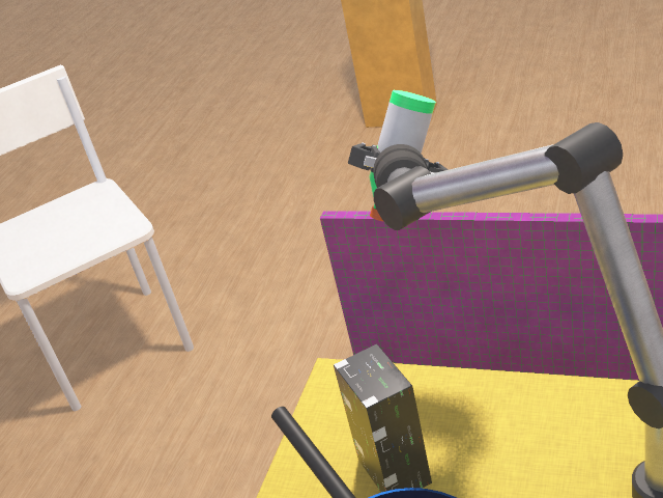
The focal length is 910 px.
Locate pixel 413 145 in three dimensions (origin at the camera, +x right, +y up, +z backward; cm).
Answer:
(10.9, 13.6, -120.2)

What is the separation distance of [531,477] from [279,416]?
0.328m

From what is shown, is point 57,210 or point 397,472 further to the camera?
point 57,210

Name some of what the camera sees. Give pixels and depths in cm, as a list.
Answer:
- box (383, 420): 107.6 cm

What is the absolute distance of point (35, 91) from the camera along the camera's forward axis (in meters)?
2.657

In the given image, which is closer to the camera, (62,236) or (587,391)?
(587,391)

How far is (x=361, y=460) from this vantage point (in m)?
1.209

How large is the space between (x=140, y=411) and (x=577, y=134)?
79.89 inches

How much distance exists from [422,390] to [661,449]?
0.378 meters

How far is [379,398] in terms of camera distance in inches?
41.80

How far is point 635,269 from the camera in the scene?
93.0 cm

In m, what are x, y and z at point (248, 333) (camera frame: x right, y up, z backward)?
(-0.262, -0.265, -2.863)

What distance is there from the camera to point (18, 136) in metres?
2.687

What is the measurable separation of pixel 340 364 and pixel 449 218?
1.138 ft

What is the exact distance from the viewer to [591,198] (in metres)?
0.908

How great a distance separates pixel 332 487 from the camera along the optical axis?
104.4 cm

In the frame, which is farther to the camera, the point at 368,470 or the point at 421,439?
the point at 368,470

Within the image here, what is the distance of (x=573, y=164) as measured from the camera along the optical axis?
88.6cm
